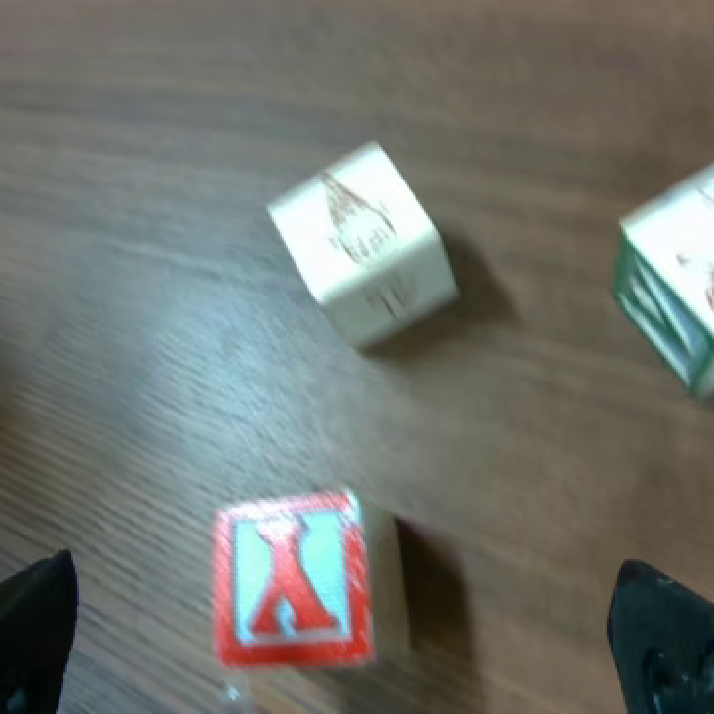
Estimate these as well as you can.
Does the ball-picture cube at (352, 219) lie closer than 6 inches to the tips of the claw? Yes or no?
yes
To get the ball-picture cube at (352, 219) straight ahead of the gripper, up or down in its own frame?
up
